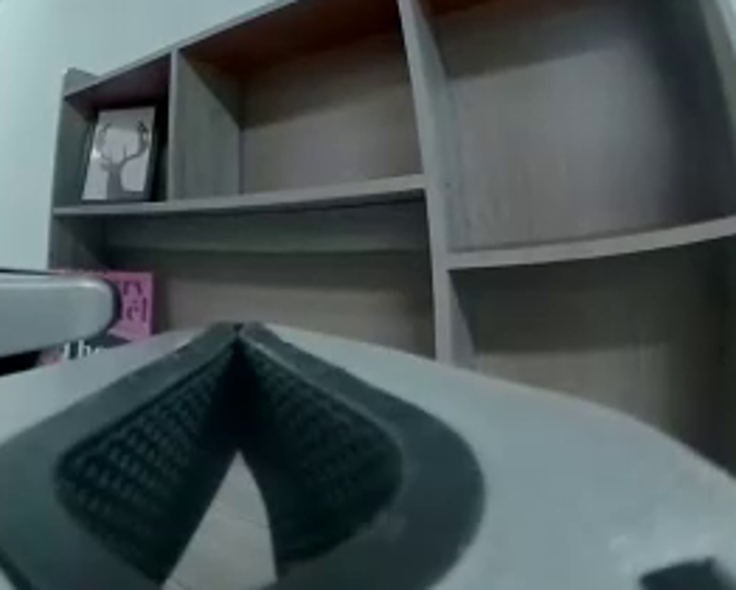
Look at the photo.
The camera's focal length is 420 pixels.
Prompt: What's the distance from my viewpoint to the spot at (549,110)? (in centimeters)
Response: Roughly 42.2 centimeters

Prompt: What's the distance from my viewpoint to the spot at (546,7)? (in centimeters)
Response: Roughly 39.4 centimeters

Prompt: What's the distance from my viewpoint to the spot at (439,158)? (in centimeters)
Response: Roughly 35.9 centimeters

